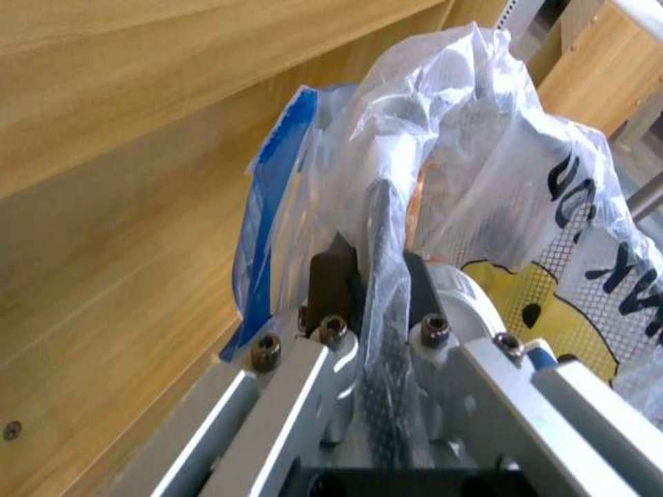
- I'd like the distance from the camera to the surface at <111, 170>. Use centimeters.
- Looks like 49 centimeters.
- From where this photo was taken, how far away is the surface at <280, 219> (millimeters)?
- It's about 174 millimeters away.
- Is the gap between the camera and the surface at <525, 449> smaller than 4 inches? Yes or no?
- Yes.
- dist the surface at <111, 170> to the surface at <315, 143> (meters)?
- Estimated: 0.46 meters.
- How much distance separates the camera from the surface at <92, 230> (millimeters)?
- It's 445 millimeters away.
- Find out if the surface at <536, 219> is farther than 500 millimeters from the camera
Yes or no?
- No.
